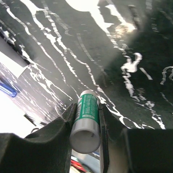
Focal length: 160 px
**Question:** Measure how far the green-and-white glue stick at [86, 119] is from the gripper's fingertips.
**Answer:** 42 mm

